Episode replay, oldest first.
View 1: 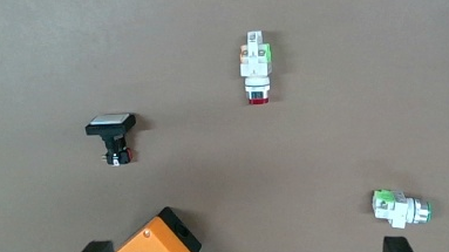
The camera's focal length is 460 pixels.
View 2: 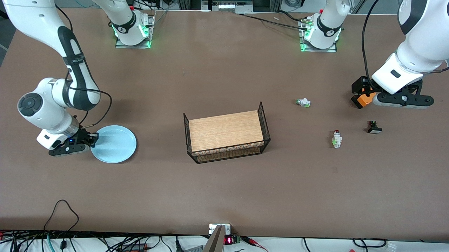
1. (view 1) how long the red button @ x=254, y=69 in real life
8.2 cm.
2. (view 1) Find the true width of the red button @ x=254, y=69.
3.5 cm.
